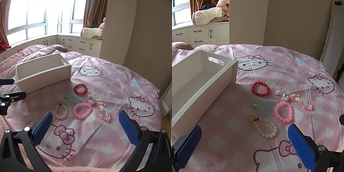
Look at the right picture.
**closer to camera: point x=274, y=13 or the bed at x=225, y=151?**
The bed at x=225, y=151

**closer to camera: the white bin at x=187, y=94 or point x=226, y=168?**
Point x=226, y=168

**closer to camera: point x=244, y=89 or point x=295, y=35?**
Point x=244, y=89

